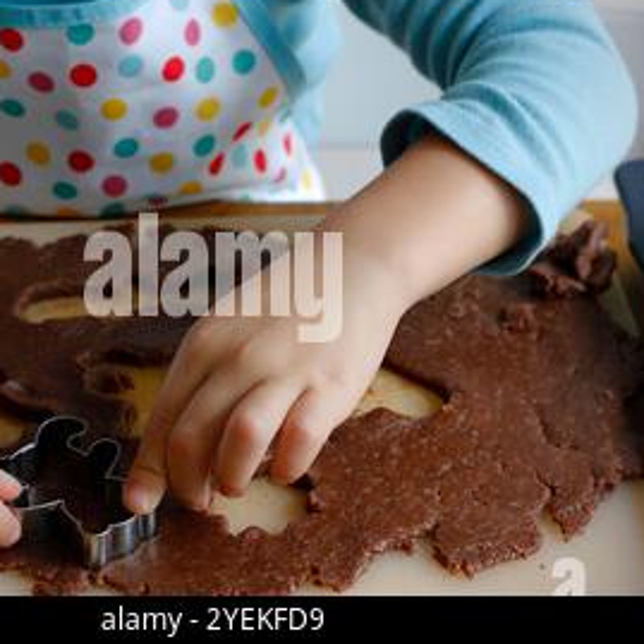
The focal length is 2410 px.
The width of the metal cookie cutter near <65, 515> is 5.0 centimetres.
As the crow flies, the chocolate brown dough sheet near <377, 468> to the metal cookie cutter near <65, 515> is 11.5 centimetres.
